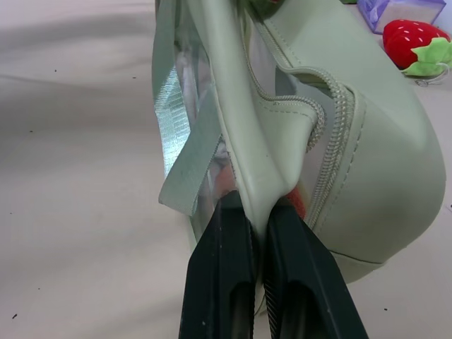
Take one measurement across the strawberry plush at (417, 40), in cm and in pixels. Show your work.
Real span ~ 8.3 cm
Opposite edges: (417, 21), (417, 75)
Span in pixels = 75 - 21 = 54 px
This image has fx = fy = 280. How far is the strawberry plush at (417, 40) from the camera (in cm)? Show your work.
Depth = focal length * real span / span in pixels = 280 * 8.3 / 54 = 43.0 cm
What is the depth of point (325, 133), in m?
0.09
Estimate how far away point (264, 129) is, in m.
0.09
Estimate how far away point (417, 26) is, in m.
0.41
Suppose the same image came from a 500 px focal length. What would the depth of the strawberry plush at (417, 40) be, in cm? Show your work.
Depth = focal length * real span / span in pixels = 500 * 8.3 / 54 = 76.9 cm
